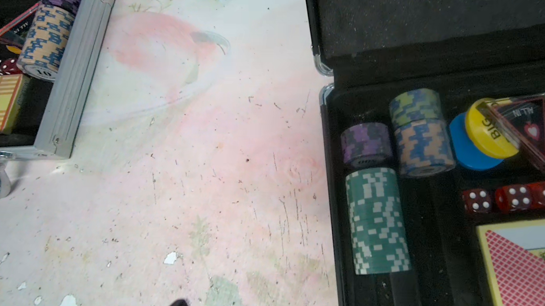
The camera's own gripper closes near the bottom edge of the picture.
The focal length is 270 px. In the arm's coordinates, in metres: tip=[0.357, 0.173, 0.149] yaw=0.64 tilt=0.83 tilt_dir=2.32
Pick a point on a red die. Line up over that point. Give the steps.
Red die: pixel (511, 195)
Spot straight below the gripper: (333, 278)
Error right in the image ≈ 0.136 m
Error up in the image ≈ 0.056 m
Image right, in the arm's axes = (cos(yaw), sin(yaw)) = (cos(0.64), sin(0.64)) = (0.802, 0.597)
Image up, in the arm's axes = (-sin(yaw), cos(yaw)) = (-0.597, 0.802)
Move = error right · image right + error up · image up = 0.136 · (0.802, 0.597) + 0.056 · (-0.597, 0.802) = (0.076, 0.126) m
New position = tip + move = (0.357, 0.173) + (0.076, 0.126) = (0.433, 0.299) m
Length of the move = √(0.076² + 0.126²) = 0.147 m
Lined up before moving (within 0.02 m)? 0.147 ≥ 0.02, so no
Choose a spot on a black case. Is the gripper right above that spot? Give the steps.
Black case: pixel (471, 4)
Spot straight below the gripper: (333, 278)
Error right in the image ≈ 0.117 m
Error up in the image ≈ 0.189 m
Image right, in the arm's axes = (cos(yaw), sin(yaw)) = (cos(0.64), sin(0.64)) = (0.802, 0.597)
Image up, in the arm's axes = (-sin(yaw), cos(yaw)) = (-0.597, 0.802)
Move = error right · image right + error up · image up = 0.117 · (0.802, 0.597) + 0.189 · (-0.597, 0.802) = (-0.019, 0.221) m
New position = tip + move = (0.357, 0.173) + (-0.019, 0.221) = (0.338, 0.394) m
Length of the move = √((-0.019)² + 0.221²) = 0.222 m
Lined up (within 0.02 m)? 0.222 ≥ 0.02, so no
